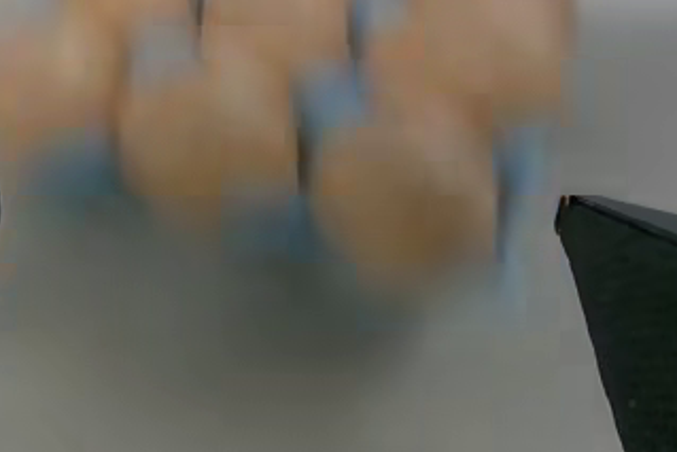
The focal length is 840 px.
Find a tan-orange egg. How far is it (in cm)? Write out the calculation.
Pixel: (209, 128)
Opposite edges: (124, 172), (291, 112)
Apparent size = sqrt((291 - 124)**2 + (172 - 112)**2) = 177 px
Physical size ~ 4.1 cm
Depth = focal length * physical size / apparent size = 840 * 4.1 / 177 = 19.5 cm
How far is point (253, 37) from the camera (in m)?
0.220
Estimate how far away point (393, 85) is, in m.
0.201
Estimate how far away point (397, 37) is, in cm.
21.4
